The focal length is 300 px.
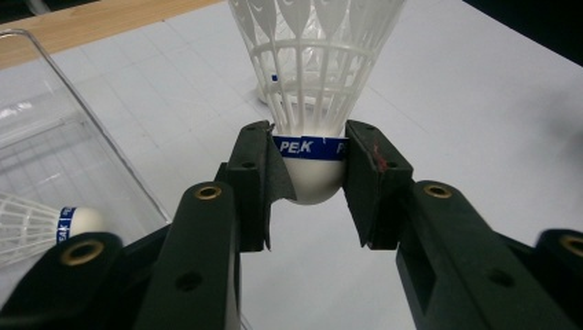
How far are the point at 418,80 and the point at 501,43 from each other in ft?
0.544

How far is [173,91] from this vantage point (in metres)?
0.278

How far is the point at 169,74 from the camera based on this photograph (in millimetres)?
288

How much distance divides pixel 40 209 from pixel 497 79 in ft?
1.484

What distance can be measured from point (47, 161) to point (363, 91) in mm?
284

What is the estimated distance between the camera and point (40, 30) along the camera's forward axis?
319 mm

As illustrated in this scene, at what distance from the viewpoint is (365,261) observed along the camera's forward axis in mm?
215

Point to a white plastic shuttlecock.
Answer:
[311, 83]

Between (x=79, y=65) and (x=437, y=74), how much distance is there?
37.8 cm

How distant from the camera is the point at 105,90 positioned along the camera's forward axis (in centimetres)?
26.8

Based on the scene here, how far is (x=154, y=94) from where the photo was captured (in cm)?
27.3

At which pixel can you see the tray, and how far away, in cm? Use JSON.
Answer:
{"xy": [83, 129], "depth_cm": 24.1}

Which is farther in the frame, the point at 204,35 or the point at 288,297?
the point at 204,35

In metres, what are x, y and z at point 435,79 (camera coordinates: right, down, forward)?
(0.165, -0.099, 0.342)

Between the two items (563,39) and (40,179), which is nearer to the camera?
(40,179)

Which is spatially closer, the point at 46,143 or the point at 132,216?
the point at 132,216

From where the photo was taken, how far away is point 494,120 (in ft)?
1.040

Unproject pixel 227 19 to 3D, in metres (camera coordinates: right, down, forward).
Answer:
(-0.075, -0.170, 0.347)

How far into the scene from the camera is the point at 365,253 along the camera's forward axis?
0.218m
